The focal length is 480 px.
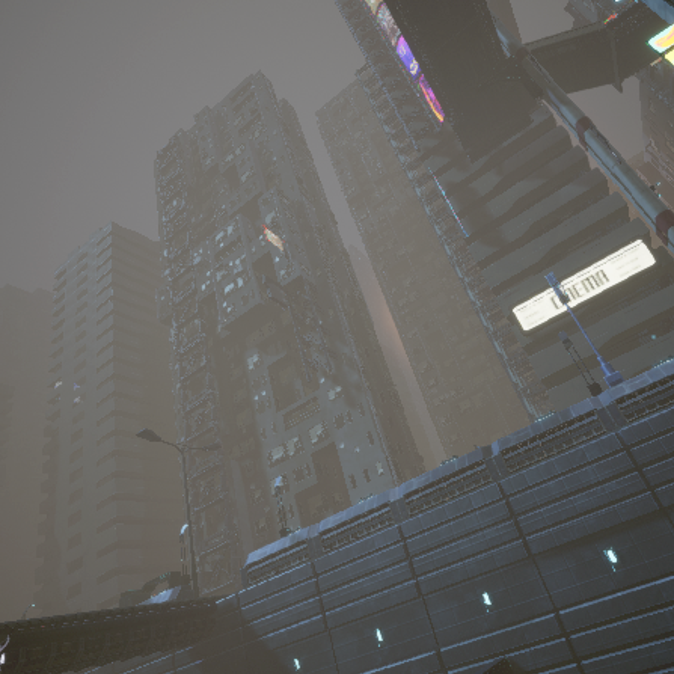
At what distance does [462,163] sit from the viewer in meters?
46.4

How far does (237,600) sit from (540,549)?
1888cm

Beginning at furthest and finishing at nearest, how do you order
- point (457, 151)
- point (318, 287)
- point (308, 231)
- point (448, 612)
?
point (308, 231), point (318, 287), point (457, 151), point (448, 612)

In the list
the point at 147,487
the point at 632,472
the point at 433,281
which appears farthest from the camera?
the point at 433,281

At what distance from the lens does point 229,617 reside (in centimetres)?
2999

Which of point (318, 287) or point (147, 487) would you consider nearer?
point (318, 287)

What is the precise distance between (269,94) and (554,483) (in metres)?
72.8

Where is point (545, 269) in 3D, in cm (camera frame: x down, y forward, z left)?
(-568, 3956, -1748)

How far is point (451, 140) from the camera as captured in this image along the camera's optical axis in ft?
161

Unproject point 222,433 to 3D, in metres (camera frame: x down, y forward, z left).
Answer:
(10.67, 53.95, 12.52)

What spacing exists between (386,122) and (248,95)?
29.6 m

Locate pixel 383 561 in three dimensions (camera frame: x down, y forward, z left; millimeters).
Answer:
(12065, 25674, -2563)

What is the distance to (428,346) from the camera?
245 ft

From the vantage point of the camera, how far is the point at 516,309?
123 feet

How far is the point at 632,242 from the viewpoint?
114 feet

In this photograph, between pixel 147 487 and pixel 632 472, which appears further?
pixel 147 487

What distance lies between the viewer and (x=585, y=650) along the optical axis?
768 inches

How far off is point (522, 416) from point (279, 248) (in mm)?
37593

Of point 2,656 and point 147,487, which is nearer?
point 2,656

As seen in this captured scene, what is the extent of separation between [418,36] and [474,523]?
3254 centimetres

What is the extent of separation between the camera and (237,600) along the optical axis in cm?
3015

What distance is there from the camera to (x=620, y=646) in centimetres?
1894

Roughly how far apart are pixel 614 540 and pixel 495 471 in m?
5.97
